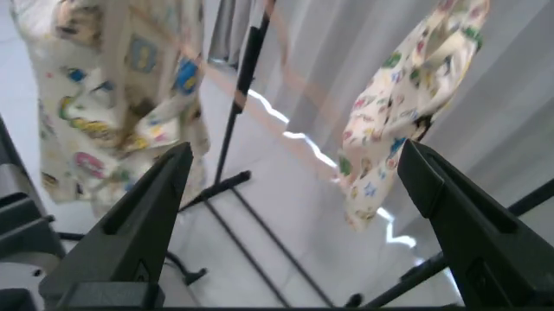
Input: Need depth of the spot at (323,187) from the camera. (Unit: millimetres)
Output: 1482
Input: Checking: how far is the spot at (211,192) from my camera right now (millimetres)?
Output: 1237
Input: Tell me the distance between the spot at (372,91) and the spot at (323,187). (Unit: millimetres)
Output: 876
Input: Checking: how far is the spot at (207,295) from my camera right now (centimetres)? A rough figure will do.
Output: 96
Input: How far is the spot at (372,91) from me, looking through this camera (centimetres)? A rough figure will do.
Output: 67
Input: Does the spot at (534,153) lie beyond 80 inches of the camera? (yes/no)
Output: no
